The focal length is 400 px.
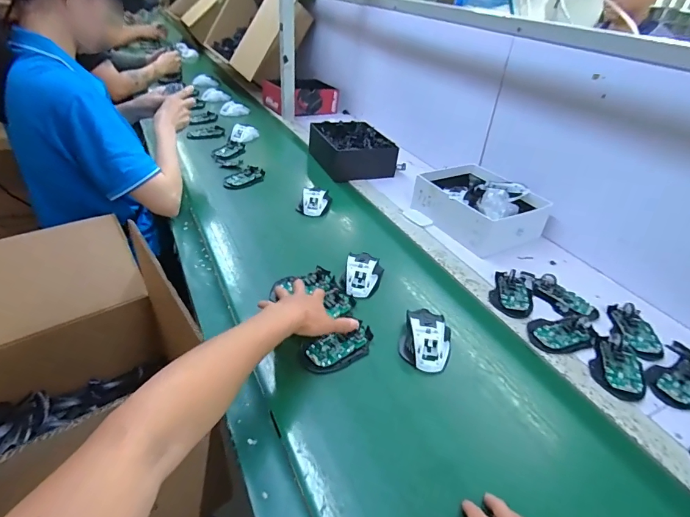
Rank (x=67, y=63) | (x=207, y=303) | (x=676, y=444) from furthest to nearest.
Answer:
1. (x=67, y=63)
2. (x=207, y=303)
3. (x=676, y=444)

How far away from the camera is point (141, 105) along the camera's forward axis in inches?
39.85

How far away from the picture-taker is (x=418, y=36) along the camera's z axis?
4.441ft

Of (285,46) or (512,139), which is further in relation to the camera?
(285,46)

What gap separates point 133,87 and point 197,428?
156.9 cm

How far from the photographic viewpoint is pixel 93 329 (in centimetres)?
77.3

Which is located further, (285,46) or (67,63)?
(285,46)

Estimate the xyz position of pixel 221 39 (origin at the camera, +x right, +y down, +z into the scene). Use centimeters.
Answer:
(-60.3, -106.6, 197.3)

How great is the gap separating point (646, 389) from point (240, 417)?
565 mm

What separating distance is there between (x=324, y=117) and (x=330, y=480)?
1.340m

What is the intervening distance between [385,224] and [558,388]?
1.573 ft

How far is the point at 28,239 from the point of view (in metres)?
0.733

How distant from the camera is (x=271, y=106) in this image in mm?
1557

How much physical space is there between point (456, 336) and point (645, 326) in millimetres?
338

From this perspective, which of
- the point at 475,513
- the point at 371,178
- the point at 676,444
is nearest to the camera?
the point at 475,513

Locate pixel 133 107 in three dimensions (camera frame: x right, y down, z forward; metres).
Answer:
(-0.522, -0.373, 1.001)

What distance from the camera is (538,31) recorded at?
84.5 cm

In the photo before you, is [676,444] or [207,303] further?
[207,303]

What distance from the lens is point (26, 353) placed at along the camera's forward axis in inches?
27.92

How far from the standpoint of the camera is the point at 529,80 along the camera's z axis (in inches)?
35.11

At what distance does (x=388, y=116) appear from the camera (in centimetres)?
155.1

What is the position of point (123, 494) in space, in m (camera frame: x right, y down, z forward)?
(-0.144, 0.154, 0.264)

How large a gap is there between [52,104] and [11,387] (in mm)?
510
